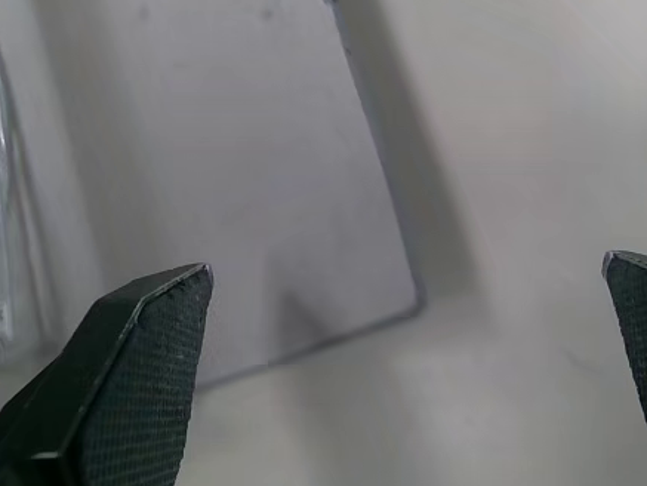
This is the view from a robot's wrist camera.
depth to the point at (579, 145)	15cm.
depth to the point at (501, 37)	15cm.
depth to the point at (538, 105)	15cm.
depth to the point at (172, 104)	14cm.
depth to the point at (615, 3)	16cm.
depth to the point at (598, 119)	15cm.
